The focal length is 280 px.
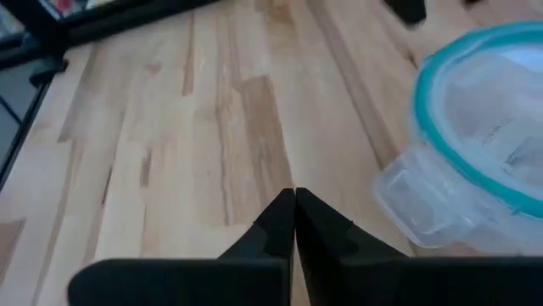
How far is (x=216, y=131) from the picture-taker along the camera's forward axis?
0.884 feet

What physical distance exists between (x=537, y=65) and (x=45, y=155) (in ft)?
1.41

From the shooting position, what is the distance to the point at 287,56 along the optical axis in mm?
304

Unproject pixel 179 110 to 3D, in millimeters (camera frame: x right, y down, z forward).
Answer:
(-98, -47, 300)

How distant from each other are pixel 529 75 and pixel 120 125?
0.35 meters

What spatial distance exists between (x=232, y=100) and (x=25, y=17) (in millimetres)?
351

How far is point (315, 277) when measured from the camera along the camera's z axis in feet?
0.25

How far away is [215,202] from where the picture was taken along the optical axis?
8.99 inches

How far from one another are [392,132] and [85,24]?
476mm

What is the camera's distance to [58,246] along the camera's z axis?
9.52 inches

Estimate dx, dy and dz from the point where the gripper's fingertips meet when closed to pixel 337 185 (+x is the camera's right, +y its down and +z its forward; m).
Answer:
(0.041, 0.006, 0.101)

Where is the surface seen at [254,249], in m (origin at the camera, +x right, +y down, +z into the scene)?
(-0.003, 0.021, 0.061)

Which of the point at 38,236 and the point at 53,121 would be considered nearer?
the point at 38,236

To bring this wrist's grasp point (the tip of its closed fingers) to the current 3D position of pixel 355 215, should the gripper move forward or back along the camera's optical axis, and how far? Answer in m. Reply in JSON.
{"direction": "forward", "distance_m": 0.086}

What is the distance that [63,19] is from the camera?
421 mm

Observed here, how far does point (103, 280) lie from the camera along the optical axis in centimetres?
3.5

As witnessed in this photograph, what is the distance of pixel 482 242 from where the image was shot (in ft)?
0.54

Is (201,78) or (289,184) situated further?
(201,78)

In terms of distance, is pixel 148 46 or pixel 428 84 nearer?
pixel 428 84

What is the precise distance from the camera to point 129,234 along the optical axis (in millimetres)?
231

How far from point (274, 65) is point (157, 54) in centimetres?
17.4

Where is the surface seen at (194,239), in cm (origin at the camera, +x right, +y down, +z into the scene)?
(-5.9, 6.7, 21.5)

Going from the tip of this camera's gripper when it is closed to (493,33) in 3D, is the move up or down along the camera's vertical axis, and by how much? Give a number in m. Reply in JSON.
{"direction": "up", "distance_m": 0.080}

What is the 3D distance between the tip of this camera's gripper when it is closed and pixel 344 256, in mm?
51

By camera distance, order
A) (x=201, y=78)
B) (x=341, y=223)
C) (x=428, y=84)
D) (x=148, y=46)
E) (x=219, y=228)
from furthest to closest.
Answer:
(x=148, y=46) > (x=201, y=78) > (x=219, y=228) > (x=428, y=84) > (x=341, y=223)

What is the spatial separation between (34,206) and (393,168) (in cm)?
33.9

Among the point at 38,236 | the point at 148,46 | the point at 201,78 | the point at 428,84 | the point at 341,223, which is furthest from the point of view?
the point at 148,46
